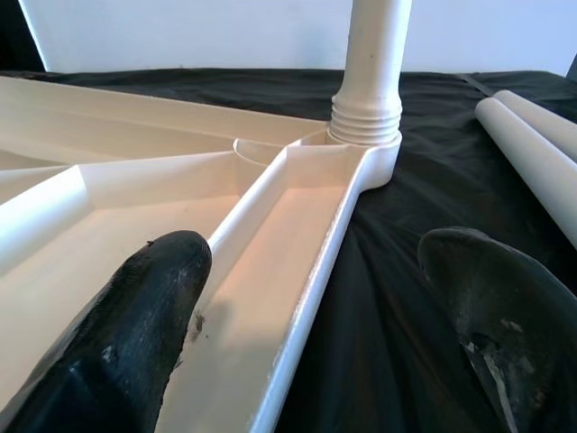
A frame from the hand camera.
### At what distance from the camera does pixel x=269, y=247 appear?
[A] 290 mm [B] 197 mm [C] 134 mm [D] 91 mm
[B]

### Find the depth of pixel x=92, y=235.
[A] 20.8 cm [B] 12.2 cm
[A]

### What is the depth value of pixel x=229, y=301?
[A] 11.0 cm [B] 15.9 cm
[B]

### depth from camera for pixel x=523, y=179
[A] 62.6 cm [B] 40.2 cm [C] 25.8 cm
[C]

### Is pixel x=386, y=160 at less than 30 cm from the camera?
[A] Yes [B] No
[A]

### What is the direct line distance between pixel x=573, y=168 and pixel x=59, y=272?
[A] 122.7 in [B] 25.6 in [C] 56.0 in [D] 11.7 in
[D]

